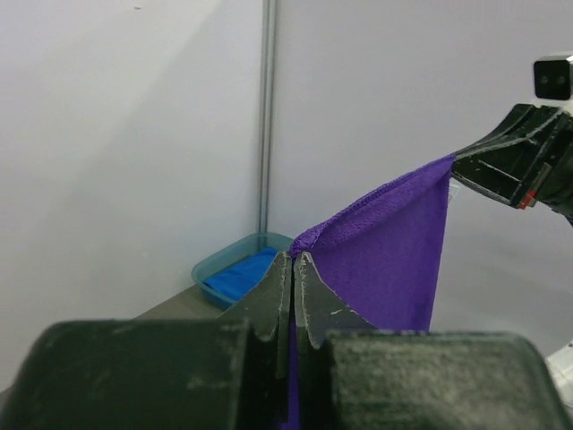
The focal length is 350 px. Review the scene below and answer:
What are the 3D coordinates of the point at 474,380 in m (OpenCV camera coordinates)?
(0.016, 0.015, 0.031)

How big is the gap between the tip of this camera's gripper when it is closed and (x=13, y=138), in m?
0.66

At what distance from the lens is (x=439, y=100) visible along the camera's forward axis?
0.79 m

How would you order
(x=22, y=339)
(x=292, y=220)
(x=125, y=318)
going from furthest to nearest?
(x=292, y=220), (x=125, y=318), (x=22, y=339)

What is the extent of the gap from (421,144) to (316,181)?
317 millimetres

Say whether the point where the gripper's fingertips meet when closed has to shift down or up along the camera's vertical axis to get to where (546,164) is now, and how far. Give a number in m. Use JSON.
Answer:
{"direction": "up", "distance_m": 0.069}

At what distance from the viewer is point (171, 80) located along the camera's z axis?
791mm

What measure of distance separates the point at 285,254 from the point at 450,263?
837mm

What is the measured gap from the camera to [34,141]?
61.0 cm

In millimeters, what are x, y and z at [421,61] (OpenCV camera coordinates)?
(295, -350, 787)

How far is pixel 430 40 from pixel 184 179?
2.179 ft

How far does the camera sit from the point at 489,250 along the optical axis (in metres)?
0.81

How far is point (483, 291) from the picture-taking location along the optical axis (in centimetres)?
84.2

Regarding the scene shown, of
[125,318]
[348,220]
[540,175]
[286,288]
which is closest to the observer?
[286,288]

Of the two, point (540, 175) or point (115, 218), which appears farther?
point (115, 218)

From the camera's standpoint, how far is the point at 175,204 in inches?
35.33

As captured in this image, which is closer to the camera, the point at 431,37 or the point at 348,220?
the point at 348,220

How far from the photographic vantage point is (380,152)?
899 millimetres

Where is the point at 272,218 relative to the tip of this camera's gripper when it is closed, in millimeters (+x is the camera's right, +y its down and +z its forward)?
(-63, -11, 1032)

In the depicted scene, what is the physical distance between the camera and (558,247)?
73.1 centimetres

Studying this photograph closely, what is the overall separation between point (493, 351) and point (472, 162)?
0.35m

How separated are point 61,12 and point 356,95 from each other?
638 millimetres

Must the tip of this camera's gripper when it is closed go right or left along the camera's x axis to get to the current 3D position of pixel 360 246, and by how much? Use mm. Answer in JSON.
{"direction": "right", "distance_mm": 38}

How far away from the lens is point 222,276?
101.3cm

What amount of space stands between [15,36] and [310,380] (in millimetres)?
736

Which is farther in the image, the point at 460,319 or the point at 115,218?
the point at 460,319

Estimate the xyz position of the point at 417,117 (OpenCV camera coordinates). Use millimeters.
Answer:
(299, -231, 823)
